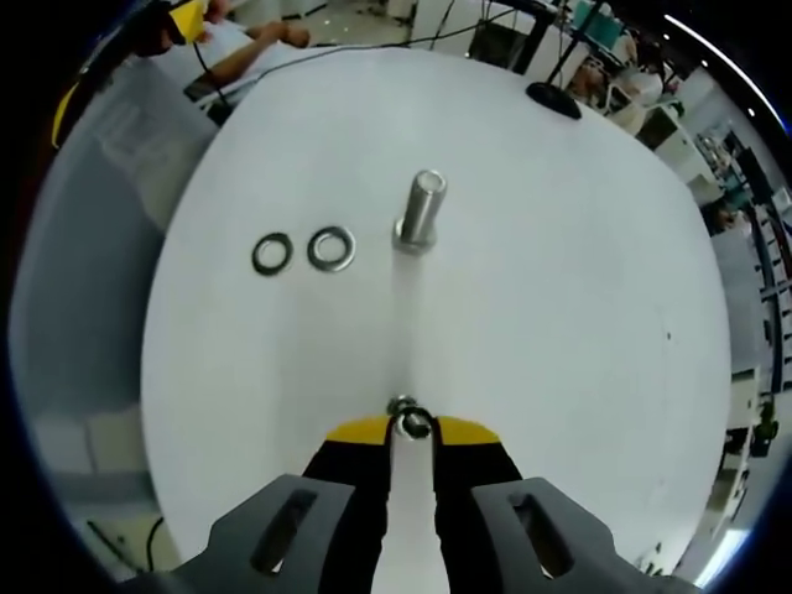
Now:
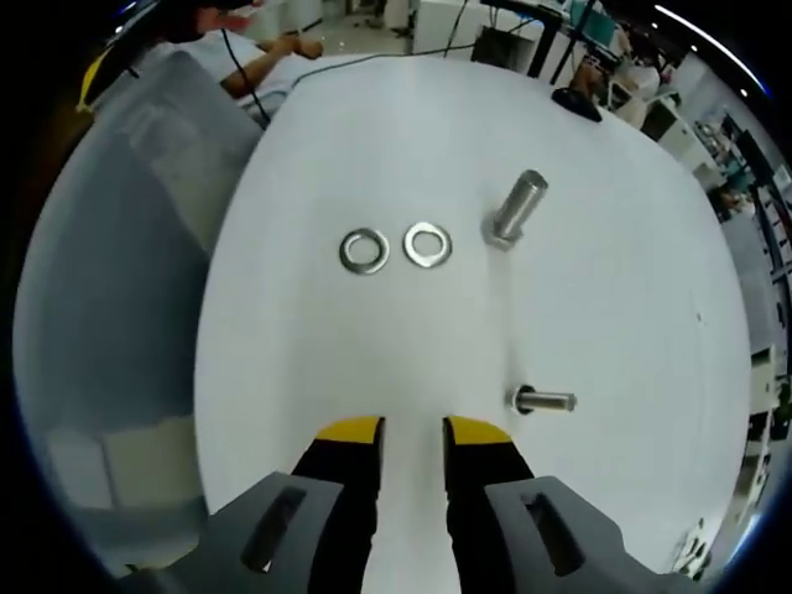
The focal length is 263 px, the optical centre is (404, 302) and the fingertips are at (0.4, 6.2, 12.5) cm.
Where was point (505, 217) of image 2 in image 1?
[409, 222]
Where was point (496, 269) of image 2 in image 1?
[403, 275]
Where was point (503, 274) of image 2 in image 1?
[411, 280]
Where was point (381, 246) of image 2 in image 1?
[288, 250]
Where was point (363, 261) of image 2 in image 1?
[271, 264]
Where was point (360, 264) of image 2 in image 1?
[269, 267]
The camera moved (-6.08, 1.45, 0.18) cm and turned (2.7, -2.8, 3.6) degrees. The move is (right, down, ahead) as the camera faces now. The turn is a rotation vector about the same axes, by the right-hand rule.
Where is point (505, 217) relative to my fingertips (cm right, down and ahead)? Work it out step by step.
Same point in image 1: (409, 222)
Lens distortion: too large to triangulate
Estimated depth ≈ 16.4 cm
Right of the camera ≈ 6.9 cm
Down from the camera ≈ -5.9 cm
From the fingertips = (right, down, depth) − fingertips = (6.9, -5.9, 16.4) − (0.4, 6.2, 12.5) = (6.5, -12.1, 3.9) cm
Between the fingers? no
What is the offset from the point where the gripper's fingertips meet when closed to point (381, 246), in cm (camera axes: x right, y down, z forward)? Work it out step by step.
Same point in image 1: (288, 250)
Lens distortion: too large to triangulate
Estimated depth ≈ 18.0 cm
Right of the camera = (x − centre x) × depth / focal length = (381 − 404) × 18.0 / 263 = -1.6 cm
Down from the camera = (y − centre y) × depth / focal length = (246 − 302) × 18.0 / 263 = -3.8 cm
From the fingertips = (right, down, depth) − fingertips = (-1.6, -3.8, 18.0) − (0.4, 6.2, 12.5) = (-2.0, -10.0, 5.5) cm
Between the fingers? no
